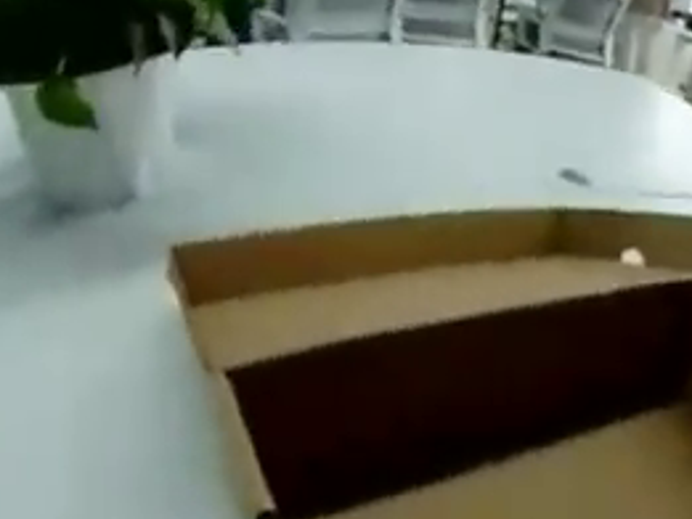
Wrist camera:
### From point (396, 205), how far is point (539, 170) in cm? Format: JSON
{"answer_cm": 20.6}

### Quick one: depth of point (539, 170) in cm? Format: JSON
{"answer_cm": 59.7}

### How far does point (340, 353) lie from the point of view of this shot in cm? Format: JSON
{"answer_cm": 21.6}

